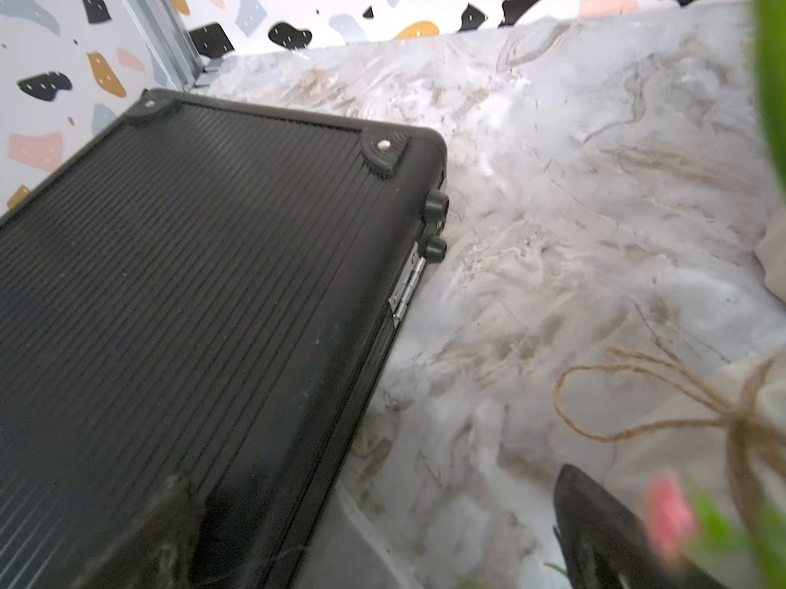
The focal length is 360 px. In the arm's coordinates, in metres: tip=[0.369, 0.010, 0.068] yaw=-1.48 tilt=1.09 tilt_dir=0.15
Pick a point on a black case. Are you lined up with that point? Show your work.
Black case: pixel (160, 326)
Going straight down, the gripper lands at: (392, 507)
Gap right in the image ≈ -0.082 m
Gap up in the image ≈ 0.052 m
Image right, in the arm's axes = (cos(yaw), sin(yaw)) = (cos(-1.48), sin(-1.48)) = (0.091, -0.996)
Image up, in the arm's axes = (-sin(yaw), cos(yaw)) = (0.996, 0.091)
Move = gap right × image right + gap up × image up = -0.082 × (0.091, -0.996) + 0.052 × (0.996, 0.091) = (0.044, 0.086) m
Goal = tip + move = (0.369, 0.010) + (0.044, 0.086) = (0.413, 0.096) m
Distance to move = √(0.044² + 0.086²) = 0.097 m
Lined up (within 0.02 m)? 0.097 ≥ 0.02, so no
